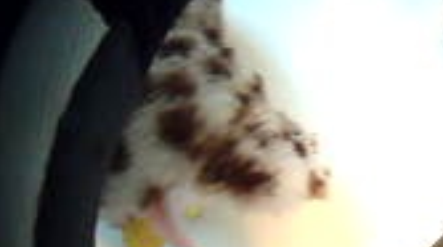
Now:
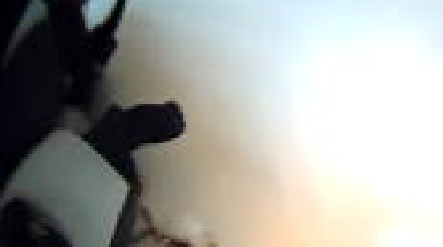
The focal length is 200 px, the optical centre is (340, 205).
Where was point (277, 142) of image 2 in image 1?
[332, 97]
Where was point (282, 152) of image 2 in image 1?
[334, 102]
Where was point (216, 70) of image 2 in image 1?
[307, 60]
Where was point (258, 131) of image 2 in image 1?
[325, 91]
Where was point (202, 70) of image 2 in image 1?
[302, 59]
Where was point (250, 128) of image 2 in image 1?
[322, 89]
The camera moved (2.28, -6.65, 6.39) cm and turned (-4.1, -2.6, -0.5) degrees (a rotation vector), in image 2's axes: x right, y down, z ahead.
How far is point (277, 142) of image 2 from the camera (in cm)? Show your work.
Match in image 1: (332, 97)
Lens distortion: too large to triangulate
Depth ≈ 6.6 cm
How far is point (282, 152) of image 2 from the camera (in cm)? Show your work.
Match in image 1: (334, 102)
Lens distortion: too large to triangulate
Depth ≈ 6.8 cm
